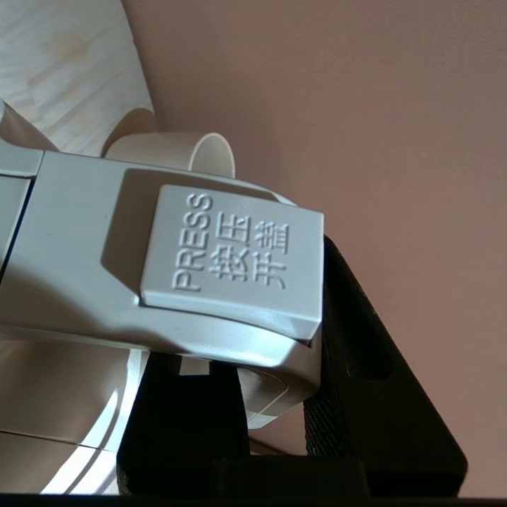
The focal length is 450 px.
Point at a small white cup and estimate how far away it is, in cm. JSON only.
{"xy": [178, 150], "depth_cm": 36.0}
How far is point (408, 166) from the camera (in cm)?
37.8
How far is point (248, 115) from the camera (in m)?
0.419
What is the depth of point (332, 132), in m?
0.390
